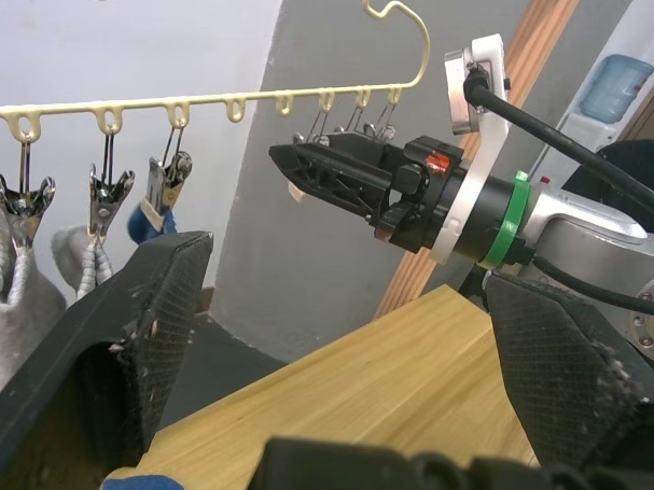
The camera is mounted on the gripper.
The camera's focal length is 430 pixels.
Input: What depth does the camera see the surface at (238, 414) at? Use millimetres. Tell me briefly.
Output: About 377 millimeters.
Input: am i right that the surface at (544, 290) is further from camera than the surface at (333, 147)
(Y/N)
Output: N
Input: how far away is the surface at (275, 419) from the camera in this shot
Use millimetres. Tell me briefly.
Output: 379 millimeters.
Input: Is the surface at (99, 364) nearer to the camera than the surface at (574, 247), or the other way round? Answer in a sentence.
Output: Pretty sure it's the surface at (99, 364).
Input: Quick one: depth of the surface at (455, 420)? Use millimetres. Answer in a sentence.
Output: It's 426 millimeters away.
